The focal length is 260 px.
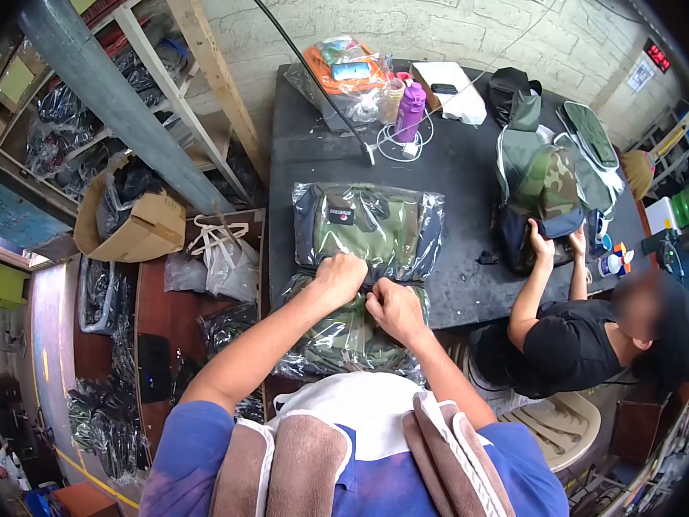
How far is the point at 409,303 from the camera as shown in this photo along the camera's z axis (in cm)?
48.1

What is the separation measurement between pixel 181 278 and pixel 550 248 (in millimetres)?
1467

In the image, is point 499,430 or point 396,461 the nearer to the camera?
point 396,461

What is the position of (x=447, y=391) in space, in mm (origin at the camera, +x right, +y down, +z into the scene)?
(184, 232, 398)

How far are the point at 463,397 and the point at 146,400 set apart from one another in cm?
119.8

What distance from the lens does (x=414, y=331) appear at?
0.45 m

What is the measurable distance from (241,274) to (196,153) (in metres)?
0.72

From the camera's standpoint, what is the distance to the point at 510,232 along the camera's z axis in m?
0.63

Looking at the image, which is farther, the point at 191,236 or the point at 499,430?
the point at 191,236

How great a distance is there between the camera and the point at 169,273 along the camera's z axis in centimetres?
107.7

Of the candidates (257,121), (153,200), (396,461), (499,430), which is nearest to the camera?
(396,461)

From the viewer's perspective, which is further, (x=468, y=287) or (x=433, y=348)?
(x=468, y=287)

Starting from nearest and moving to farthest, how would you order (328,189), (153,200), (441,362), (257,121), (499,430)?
(499,430), (441,362), (328,189), (153,200), (257,121)

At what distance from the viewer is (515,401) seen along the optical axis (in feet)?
2.30

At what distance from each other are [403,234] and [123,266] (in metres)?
1.39

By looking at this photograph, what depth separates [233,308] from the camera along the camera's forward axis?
1.33 metres

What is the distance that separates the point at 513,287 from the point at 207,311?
1.48m

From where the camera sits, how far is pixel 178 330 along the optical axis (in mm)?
1121

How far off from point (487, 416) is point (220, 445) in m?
0.42

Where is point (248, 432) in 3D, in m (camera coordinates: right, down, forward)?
(-0.093, 0.171, 0.206)

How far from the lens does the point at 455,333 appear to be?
3.335 feet

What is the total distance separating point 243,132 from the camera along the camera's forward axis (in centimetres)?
95.8

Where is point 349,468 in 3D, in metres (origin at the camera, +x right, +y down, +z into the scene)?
(0.007, 0.197, 0.190)
